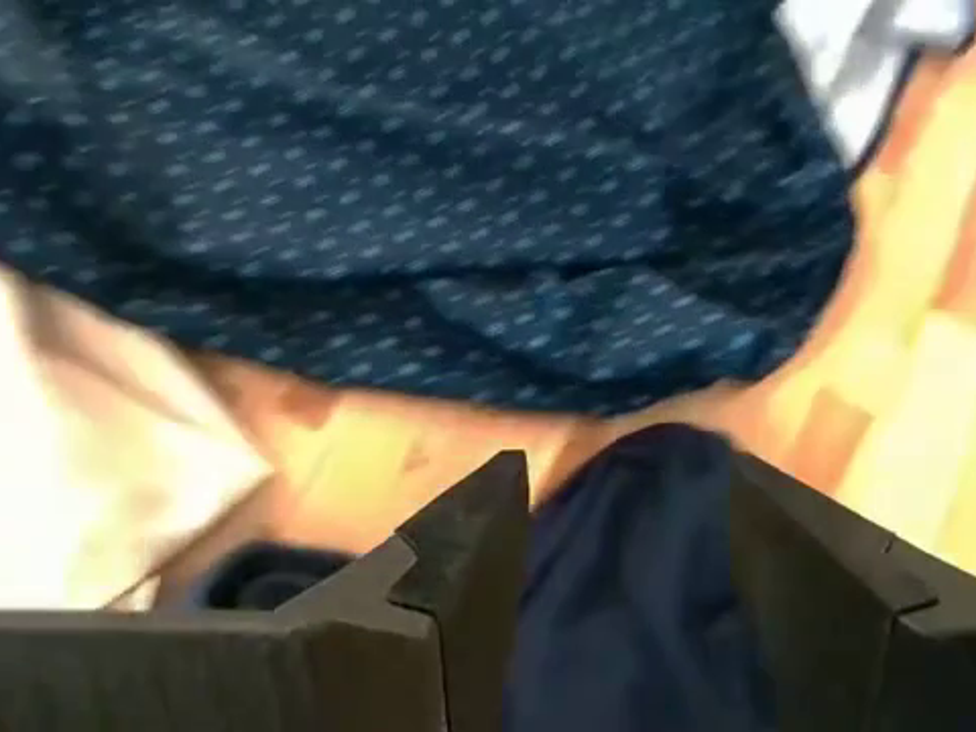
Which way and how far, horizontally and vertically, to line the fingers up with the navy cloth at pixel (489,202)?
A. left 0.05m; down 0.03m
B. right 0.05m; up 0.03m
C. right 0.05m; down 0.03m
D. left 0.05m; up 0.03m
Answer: D
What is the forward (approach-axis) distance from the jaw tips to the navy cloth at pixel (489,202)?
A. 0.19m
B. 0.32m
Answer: A
